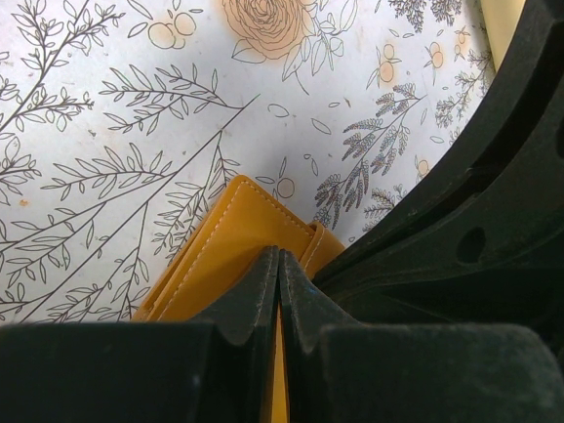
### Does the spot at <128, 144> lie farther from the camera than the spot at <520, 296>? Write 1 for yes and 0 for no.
1

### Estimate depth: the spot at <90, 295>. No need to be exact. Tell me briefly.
About 128 mm from the camera.

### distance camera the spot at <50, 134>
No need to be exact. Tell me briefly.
The camera is 119 mm from the spot at <50, 134>.

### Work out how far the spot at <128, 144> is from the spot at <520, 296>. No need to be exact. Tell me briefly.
128 mm or so.

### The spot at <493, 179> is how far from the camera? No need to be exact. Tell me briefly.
Approximately 96 mm.

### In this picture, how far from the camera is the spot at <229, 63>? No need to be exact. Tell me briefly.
Roughly 152 mm from the viewpoint.

